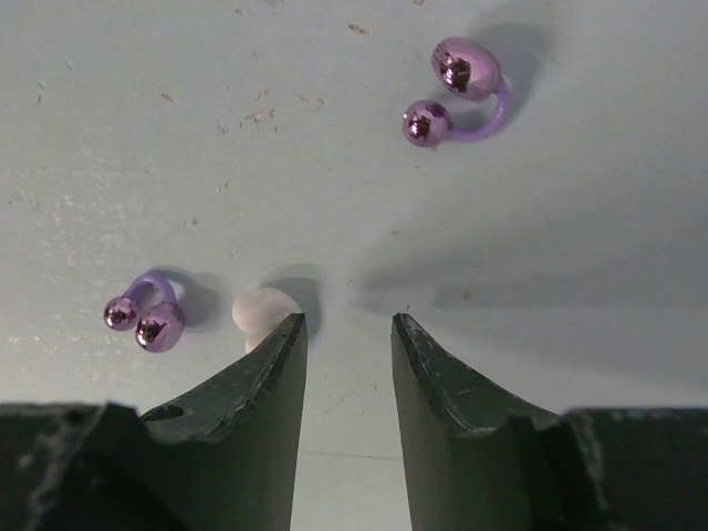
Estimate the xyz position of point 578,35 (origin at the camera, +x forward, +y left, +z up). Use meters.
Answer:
(0.120, -0.057, 0.058)

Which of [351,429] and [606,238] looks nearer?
[606,238]

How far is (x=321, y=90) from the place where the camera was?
0.137 metres

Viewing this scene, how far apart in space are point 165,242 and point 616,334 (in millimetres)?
152

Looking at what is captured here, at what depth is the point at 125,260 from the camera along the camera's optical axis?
17.1cm

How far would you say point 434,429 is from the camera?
71 mm

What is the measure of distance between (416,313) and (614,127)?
78 millimetres

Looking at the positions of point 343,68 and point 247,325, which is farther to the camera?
point 247,325

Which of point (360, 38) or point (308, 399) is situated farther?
point (308, 399)

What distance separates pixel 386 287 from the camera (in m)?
0.156

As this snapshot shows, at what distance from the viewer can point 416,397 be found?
3.57 inches

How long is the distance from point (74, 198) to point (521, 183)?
149mm

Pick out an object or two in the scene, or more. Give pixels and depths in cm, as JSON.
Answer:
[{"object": "white earbud", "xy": [262, 309], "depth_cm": 16.8}]

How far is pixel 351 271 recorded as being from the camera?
157 millimetres

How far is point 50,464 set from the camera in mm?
32

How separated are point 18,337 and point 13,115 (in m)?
0.093

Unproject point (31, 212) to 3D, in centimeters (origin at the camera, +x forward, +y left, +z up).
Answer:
(17.1, 11.8, 1.9)

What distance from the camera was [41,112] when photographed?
0.156 m
